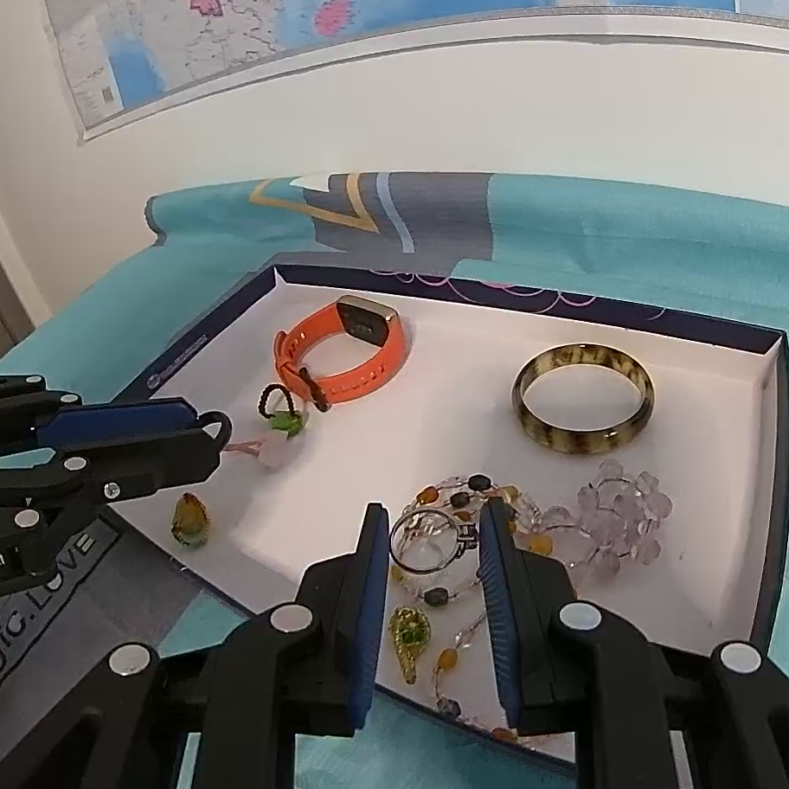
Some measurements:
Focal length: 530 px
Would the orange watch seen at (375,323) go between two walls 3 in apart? yes
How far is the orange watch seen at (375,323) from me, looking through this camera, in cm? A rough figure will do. 27 cm
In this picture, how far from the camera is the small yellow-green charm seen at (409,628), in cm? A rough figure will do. 16 cm
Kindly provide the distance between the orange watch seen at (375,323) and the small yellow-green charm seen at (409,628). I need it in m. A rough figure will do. 0.16 m
